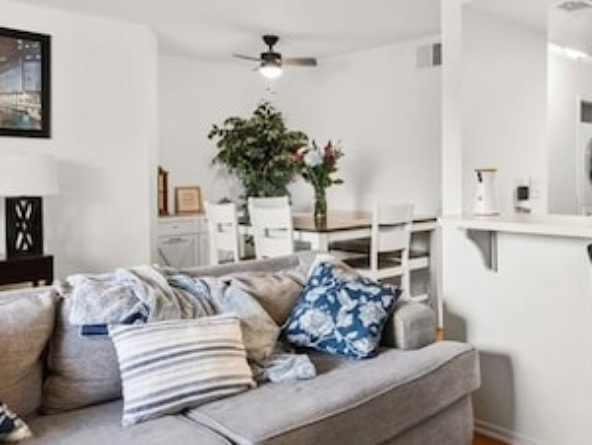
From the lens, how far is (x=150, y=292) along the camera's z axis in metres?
2.35

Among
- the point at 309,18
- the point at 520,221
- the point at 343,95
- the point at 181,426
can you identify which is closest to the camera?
the point at 181,426

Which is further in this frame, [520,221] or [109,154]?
[109,154]

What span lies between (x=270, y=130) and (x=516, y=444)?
12.6 ft

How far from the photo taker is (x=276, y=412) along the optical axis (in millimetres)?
1993

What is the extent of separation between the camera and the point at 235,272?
290 centimetres

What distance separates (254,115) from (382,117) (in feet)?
4.43

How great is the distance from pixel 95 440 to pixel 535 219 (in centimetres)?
188

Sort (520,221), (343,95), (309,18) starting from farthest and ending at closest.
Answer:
(343,95) > (309,18) > (520,221)

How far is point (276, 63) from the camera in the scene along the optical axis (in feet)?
15.5

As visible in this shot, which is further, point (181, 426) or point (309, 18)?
point (309, 18)

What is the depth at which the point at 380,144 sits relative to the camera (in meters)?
5.52

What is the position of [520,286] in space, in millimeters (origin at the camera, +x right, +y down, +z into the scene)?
(1033, 295, 2614)

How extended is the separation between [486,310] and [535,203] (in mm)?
946

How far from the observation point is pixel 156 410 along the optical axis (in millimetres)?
2063

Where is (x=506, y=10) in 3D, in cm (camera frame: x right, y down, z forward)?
(108, -109, 283)

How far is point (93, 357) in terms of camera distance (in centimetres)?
226

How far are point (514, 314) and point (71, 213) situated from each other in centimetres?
335

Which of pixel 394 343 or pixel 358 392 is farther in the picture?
pixel 394 343

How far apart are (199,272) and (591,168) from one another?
2.89m

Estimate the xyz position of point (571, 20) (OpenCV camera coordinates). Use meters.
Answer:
(1.50, -1.10, 2.94)

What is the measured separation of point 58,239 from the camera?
4.66 metres

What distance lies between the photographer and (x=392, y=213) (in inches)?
166
